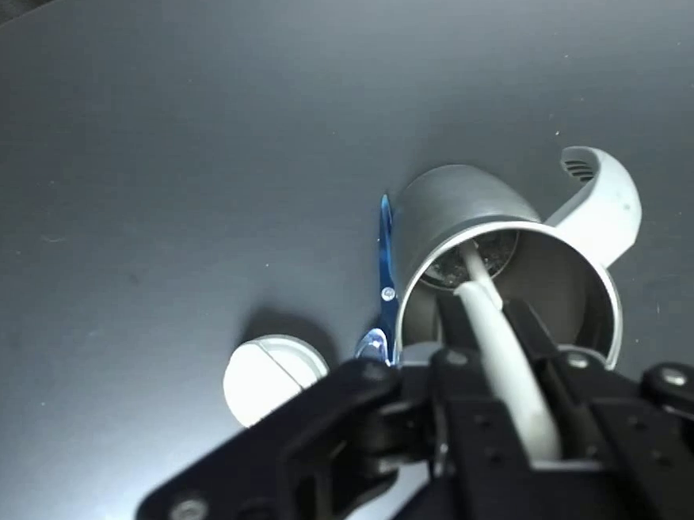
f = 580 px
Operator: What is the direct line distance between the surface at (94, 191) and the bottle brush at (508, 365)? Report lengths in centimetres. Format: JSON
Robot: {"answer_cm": 40.8}
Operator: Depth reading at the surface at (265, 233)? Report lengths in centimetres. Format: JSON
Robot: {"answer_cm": 45.5}
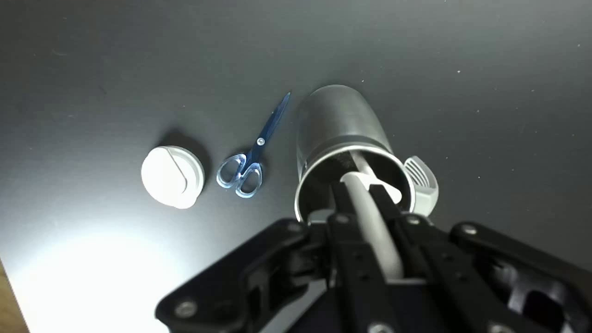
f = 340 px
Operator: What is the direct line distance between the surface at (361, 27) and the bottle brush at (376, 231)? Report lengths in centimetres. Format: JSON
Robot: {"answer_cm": 35.3}
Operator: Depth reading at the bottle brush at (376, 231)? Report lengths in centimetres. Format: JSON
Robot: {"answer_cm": 13.0}
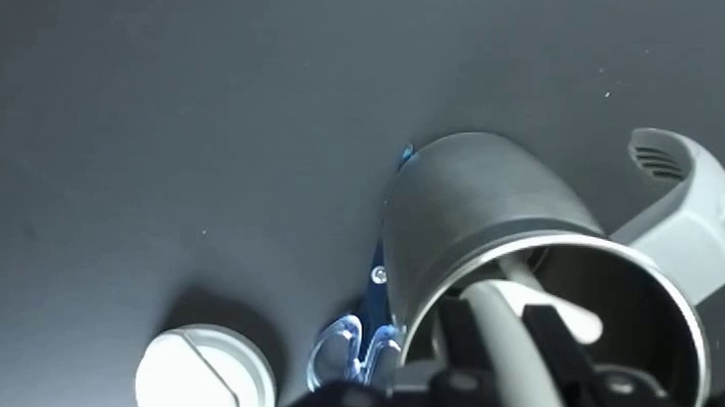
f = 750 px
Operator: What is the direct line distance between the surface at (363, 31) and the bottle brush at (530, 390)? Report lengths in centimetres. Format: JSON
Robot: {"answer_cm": 31.1}
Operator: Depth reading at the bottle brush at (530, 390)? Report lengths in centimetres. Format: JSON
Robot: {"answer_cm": 13.0}
